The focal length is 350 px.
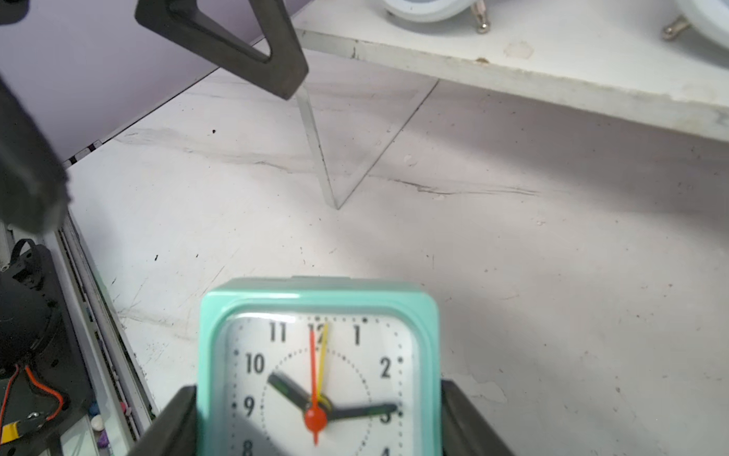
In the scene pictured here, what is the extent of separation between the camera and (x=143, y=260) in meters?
0.32

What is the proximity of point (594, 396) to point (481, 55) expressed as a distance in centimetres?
19.7

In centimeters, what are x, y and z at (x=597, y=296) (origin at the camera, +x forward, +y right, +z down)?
(26.6, 15.4, 4.2)

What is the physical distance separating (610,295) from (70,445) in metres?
0.39

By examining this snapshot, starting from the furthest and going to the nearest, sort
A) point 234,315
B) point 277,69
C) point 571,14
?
point 571,14, point 277,69, point 234,315

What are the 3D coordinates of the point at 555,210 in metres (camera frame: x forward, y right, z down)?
(0.306, 0.149, -0.015)

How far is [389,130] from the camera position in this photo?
379 millimetres

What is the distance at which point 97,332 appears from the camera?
0.936 ft

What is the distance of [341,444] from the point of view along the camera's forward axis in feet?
0.28

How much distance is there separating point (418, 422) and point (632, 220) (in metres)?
0.28

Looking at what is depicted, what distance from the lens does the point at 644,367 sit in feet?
0.79

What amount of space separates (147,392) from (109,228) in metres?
0.19

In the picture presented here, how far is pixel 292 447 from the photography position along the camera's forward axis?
8.3cm

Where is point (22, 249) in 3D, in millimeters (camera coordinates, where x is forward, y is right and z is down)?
(321, -359, 22)

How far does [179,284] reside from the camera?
0.985ft

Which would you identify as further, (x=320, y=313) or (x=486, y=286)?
(x=486, y=286)

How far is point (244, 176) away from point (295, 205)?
7.7cm

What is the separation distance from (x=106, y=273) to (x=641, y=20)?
41.6 centimetres

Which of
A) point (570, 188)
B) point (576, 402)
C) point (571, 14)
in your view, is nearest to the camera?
point (571, 14)

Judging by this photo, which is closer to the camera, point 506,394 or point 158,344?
point 506,394

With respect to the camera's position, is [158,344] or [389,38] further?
[158,344]

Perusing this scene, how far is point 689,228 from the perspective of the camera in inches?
11.32

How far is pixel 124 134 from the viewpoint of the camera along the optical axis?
0.44m
